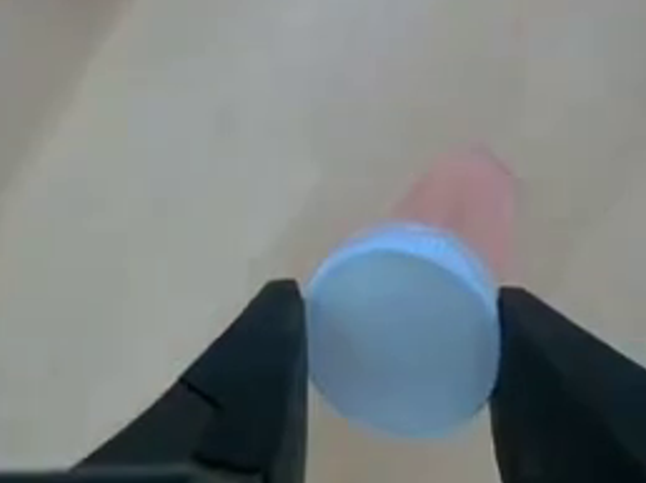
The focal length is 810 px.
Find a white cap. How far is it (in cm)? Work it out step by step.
Location: (404, 316)
Endpoints: (403, 223), (403, 436)
Apparent size = 436 - 223 = 213 px
Real size: about 2.7 cm
Distance from the camera = focal length * real size / apparent size = 810 * 2.7 / 213 = 10.3 cm
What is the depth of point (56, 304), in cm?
29.0
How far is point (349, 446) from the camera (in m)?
0.29
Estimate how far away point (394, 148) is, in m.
0.29
